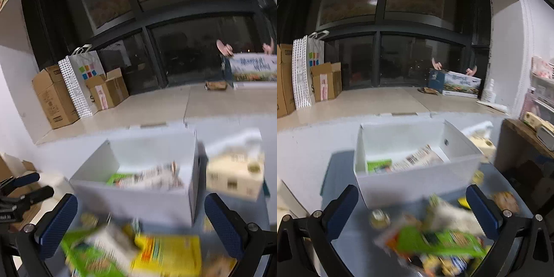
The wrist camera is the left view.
- Tell me the distance between the camera and the snack packs @ (162,255).
- Its depth is about 19.0 cm.
- What's the depth of the spot at (44,221) in this frame?
- Depth: 7.1 cm.
- how far away is the tissue pack @ (235,175) from the camera in this shot
- Roughly 25.9 cm from the viewpoint.
- Please tell me whether the spot at (94,195) or the spot at (118,163) is farther from the camera.
- I'd go with the spot at (118,163).
- Depth to the spot at (63,272), please.
- Close to 21.8 cm.
